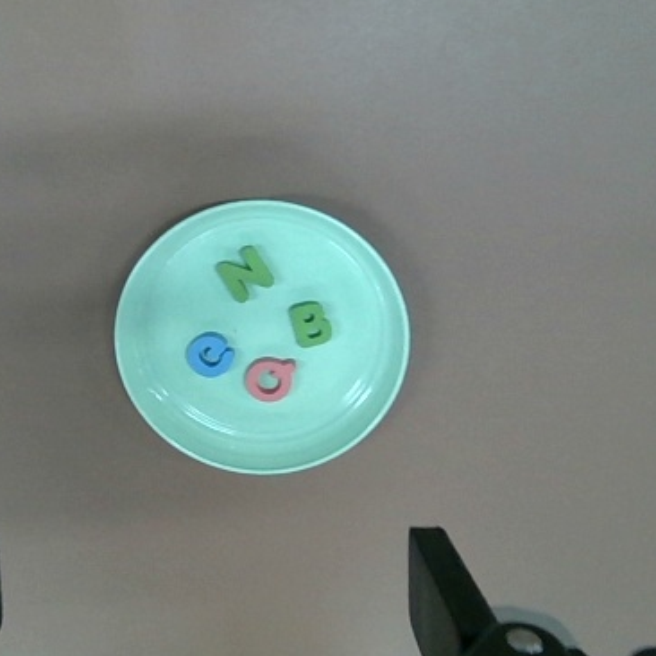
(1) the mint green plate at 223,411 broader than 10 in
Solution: no
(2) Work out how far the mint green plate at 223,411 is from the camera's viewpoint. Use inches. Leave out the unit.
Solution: 19.9
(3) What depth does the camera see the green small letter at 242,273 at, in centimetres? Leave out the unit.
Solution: 47.5
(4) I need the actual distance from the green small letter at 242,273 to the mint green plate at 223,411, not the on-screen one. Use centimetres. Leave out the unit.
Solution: 10.6
